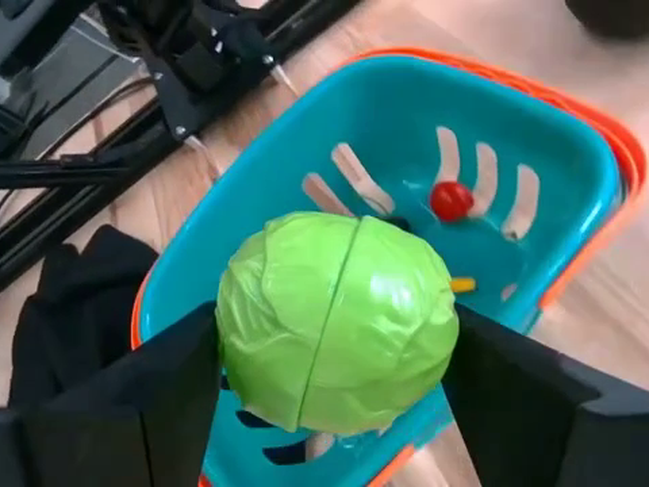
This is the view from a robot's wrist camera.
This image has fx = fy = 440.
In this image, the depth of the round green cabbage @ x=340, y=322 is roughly 8.0cm.
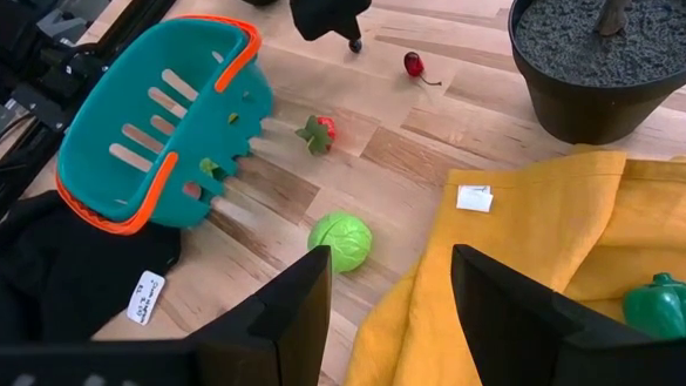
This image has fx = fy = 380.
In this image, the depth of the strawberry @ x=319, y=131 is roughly 36.7cm.
